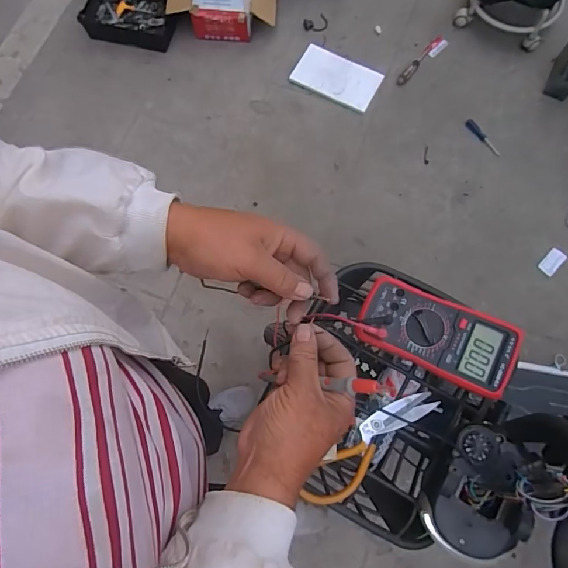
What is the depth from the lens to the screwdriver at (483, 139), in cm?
147.9
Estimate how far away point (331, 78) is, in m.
1.54
